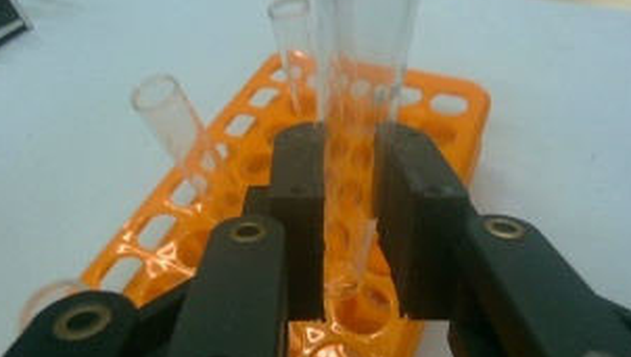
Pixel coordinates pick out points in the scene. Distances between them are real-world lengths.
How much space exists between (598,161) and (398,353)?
173mm

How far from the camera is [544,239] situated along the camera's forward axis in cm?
7.1

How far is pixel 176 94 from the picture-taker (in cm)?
13.4

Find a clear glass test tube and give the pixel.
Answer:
(364, 51)

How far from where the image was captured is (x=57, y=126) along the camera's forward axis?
0.318 m

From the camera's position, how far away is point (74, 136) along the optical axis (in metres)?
0.308

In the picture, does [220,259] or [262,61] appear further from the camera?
[262,61]

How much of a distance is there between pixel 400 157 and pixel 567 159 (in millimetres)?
200

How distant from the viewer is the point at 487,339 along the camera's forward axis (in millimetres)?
72

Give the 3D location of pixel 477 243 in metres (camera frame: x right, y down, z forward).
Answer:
(0.025, 0.010, 0.070)

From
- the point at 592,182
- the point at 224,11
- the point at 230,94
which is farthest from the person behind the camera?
the point at 224,11

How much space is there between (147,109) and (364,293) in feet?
0.299

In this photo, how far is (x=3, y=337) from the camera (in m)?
0.215

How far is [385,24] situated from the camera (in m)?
0.072

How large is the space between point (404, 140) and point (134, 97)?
8.6cm

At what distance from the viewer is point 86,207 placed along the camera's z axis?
264 mm

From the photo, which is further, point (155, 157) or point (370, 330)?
point (155, 157)

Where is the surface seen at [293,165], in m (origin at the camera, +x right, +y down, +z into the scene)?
(-0.004, -0.002, 0.085)
